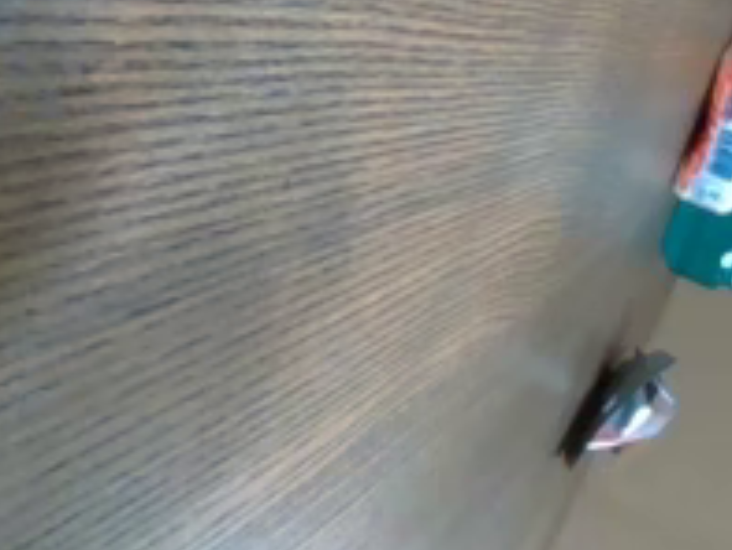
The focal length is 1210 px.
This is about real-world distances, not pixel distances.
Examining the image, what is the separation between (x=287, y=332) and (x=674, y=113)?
28.9 centimetres

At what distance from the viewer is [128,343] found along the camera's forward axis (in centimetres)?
12.9

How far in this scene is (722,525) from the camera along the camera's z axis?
2.633ft

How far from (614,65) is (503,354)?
0.09m

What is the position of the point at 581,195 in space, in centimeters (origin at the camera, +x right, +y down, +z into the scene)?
(5.9, -2.2, 33.2)

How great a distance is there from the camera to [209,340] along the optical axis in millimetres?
149

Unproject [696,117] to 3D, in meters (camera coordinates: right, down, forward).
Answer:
(0.133, -0.063, 0.484)

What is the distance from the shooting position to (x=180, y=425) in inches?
5.96

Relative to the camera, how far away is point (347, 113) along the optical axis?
156mm

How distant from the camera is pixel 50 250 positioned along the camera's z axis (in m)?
0.11

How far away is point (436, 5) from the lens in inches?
6.63

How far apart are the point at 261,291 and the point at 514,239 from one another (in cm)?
13.5

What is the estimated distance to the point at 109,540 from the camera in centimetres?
14.8

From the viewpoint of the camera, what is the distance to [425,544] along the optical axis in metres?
0.36

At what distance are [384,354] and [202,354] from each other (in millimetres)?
78

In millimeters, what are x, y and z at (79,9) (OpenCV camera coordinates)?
(-23, -21, 97)
